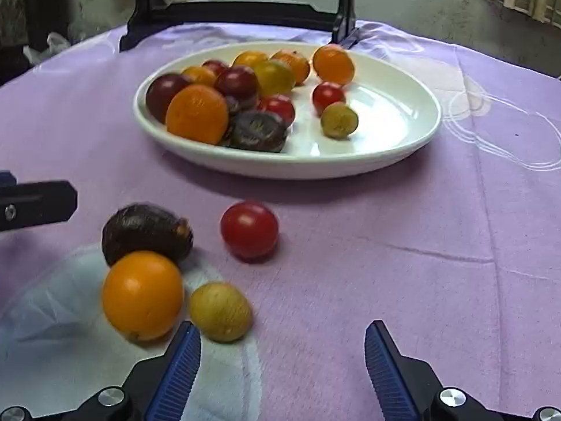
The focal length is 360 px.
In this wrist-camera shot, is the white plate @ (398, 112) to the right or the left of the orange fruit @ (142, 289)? right
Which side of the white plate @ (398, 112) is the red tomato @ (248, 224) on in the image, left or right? left
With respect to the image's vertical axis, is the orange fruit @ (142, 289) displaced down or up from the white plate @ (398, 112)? down
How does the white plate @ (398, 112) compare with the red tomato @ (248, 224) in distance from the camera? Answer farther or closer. farther
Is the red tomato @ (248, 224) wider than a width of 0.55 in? yes
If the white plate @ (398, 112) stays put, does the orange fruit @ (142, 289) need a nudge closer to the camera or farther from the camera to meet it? farther
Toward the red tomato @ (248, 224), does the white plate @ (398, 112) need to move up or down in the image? down
